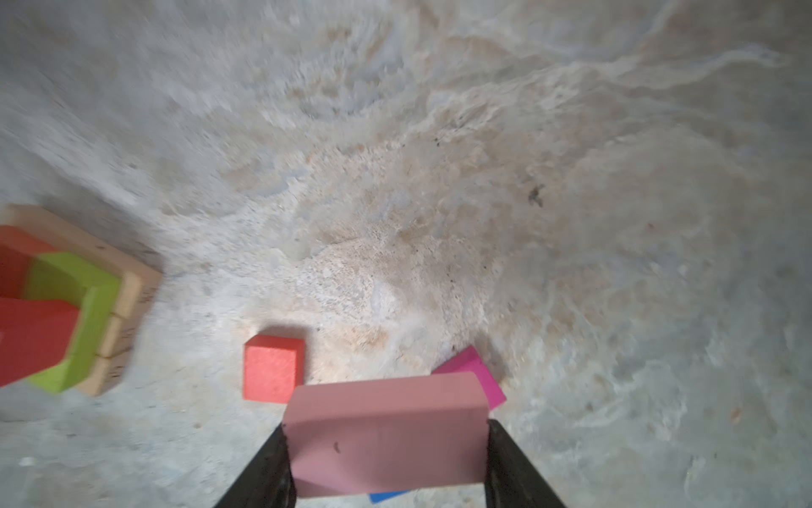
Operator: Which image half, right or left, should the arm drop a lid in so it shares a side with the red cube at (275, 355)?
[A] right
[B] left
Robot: B
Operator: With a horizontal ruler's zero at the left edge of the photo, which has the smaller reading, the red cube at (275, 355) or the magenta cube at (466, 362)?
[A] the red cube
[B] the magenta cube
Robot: A
